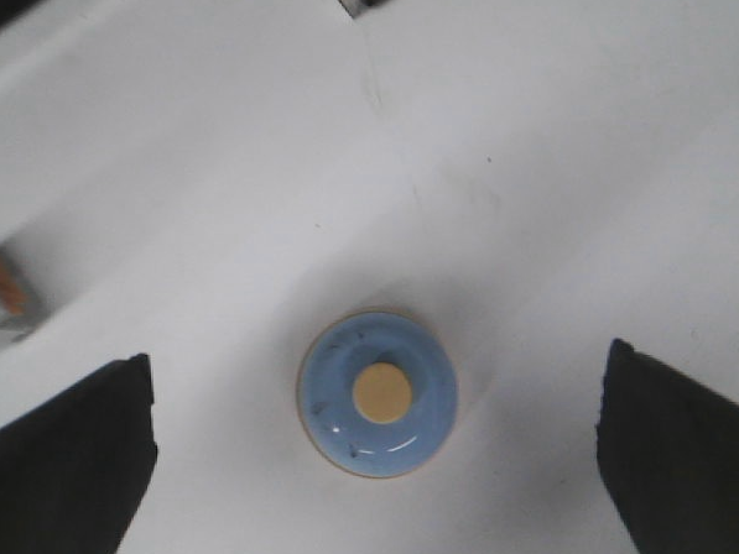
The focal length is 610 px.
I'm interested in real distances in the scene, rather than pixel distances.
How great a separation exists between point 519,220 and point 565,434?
86 mm

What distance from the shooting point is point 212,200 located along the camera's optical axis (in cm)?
24.9

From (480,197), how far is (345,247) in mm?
60

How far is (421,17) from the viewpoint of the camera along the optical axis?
0.263 meters

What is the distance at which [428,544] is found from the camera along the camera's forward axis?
0.757 ft

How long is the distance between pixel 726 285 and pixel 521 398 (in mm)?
97

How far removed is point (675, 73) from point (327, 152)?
6.10 inches

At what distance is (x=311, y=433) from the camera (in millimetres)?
216

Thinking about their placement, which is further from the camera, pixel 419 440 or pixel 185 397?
pixel 185 397

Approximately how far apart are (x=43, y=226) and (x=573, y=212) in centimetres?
21.5

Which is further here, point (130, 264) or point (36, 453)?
point (130, 264)

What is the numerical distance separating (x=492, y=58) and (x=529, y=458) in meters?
0.166

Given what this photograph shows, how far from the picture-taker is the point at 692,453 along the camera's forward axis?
0.251ft

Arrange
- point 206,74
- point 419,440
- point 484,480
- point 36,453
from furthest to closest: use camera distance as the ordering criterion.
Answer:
point 206,74 → point 484,480 → point 419,440 → point 36,453

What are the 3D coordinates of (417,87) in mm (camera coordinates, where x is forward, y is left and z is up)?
(258, -21, 82)

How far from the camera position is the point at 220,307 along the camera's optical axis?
0.243 m

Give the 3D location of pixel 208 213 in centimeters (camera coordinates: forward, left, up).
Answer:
(24.8, 6.6, 2.6)

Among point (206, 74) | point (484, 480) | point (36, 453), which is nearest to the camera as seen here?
point (36, 453)

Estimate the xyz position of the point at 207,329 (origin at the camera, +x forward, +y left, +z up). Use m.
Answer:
(0.241, 0.064, -0.021)

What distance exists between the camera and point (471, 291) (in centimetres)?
24.6

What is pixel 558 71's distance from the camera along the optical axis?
0.856ft

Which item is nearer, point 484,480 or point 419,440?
point 419,440

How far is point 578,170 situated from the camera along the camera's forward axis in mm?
255
